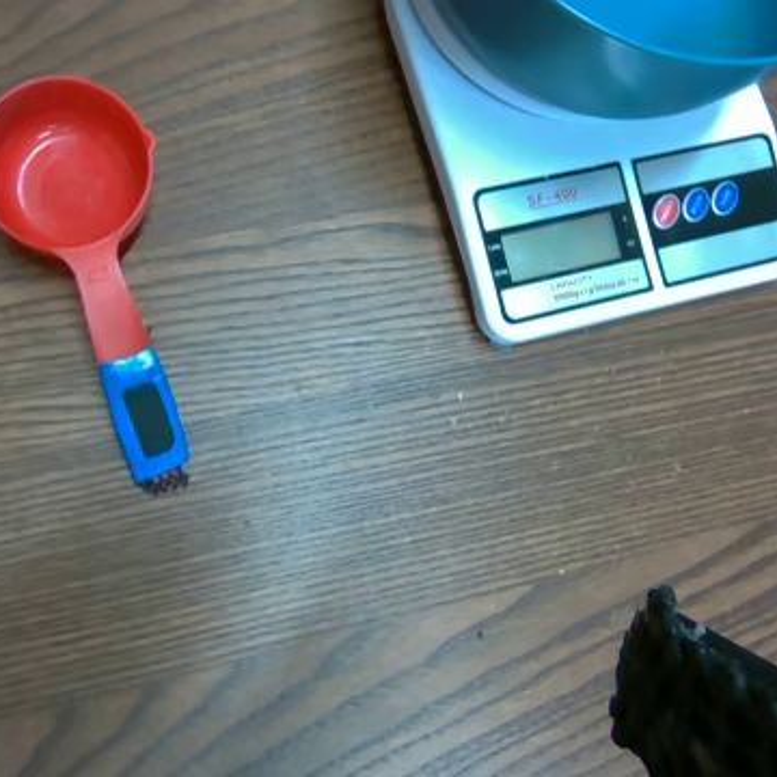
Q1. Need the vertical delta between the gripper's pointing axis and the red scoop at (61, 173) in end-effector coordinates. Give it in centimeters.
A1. up by 2.8 cm

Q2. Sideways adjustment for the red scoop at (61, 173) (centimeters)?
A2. left by 9.3 cm

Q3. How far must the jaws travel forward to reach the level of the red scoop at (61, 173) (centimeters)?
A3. 21.2 cm

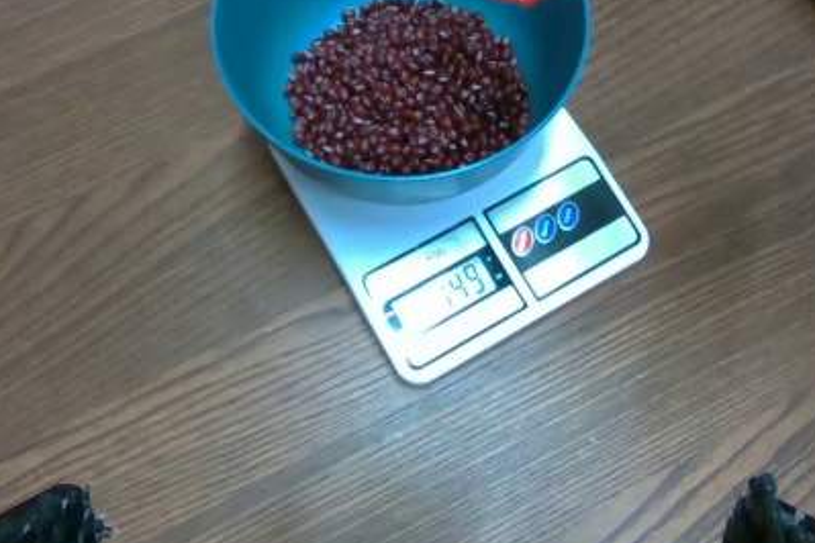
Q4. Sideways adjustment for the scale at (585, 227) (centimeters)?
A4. right by 8.7 cm

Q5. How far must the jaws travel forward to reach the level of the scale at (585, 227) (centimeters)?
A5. 26.1 cm

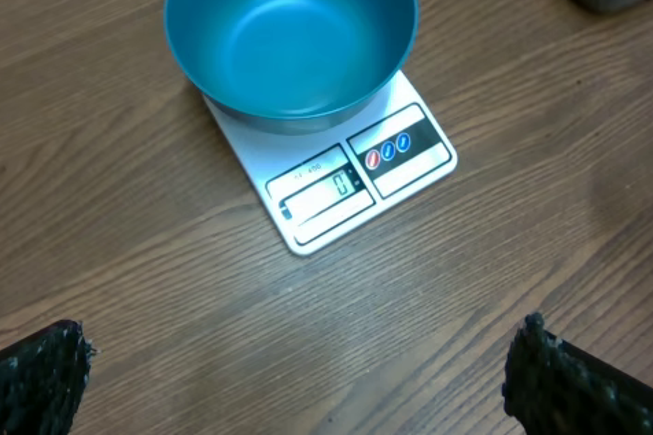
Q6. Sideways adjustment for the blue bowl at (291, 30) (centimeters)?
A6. left by 1.1 cm

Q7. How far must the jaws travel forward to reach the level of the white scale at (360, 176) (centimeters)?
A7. 24.4 cm

